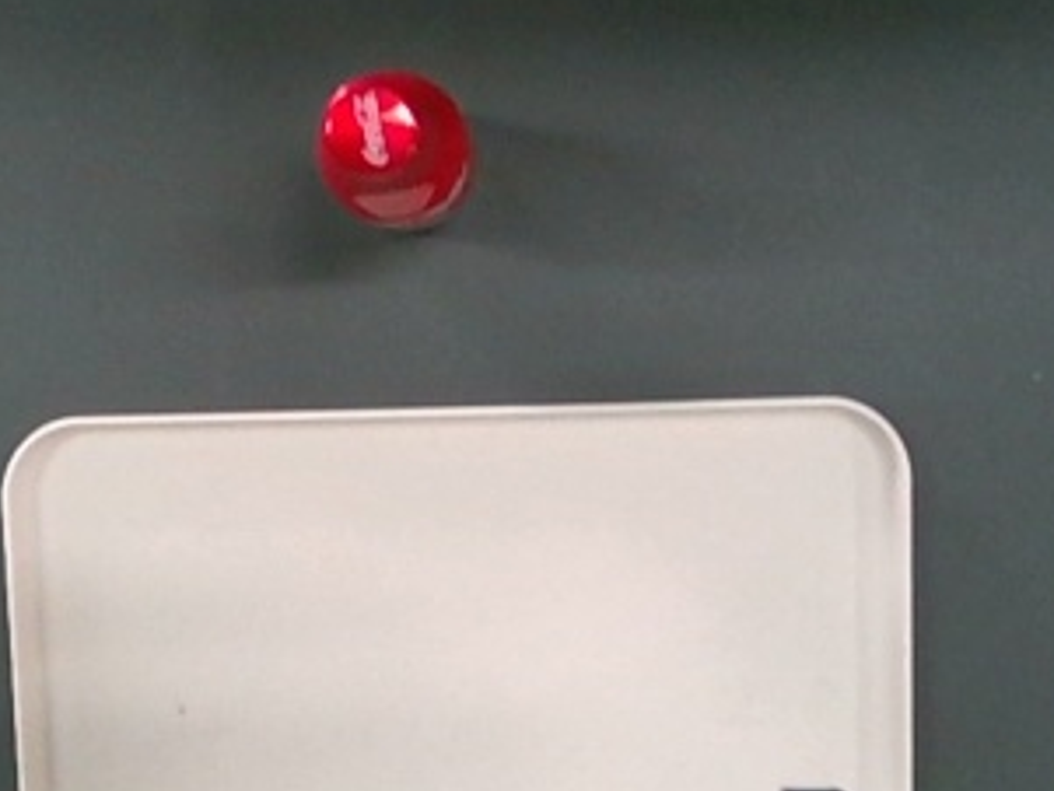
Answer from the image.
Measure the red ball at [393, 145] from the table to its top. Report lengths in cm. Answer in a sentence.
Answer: The red ball at [393, 145] rises 15.1cm from the table.
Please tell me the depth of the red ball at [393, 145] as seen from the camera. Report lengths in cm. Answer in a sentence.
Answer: The red ball at [393, 145] is at a depth of 41.2cm.
